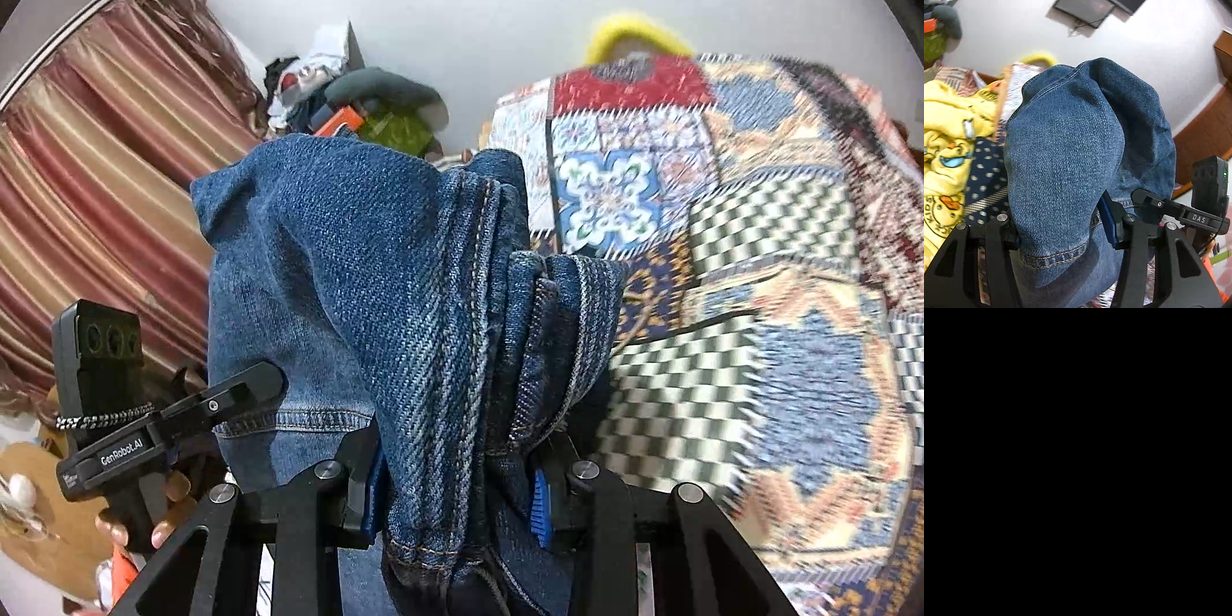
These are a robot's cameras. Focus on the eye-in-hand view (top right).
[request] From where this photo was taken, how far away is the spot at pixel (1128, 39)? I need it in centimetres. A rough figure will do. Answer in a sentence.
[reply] Looking through the camera, the spot at pixel (1128, 39) is about 93cm away.
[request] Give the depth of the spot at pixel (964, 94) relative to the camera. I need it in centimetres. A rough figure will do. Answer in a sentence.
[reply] From where the picture was taken, the spot at pixel (964, 94) is about 46cm away.
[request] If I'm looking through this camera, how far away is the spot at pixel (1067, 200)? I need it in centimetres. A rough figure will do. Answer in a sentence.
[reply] The spot at pixel (1067, 200) appears at a camera distance of 9cm.
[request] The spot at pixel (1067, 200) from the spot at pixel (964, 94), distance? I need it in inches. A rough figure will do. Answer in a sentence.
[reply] The estimated distance from the spot at pixel (964, 94) to the spot at pixel (1067, 200) is 27in.
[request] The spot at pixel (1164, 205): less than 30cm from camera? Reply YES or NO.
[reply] YES
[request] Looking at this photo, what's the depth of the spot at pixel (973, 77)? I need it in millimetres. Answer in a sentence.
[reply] The spot at pixel (973, 77) has a depth from the camera of 492mm.
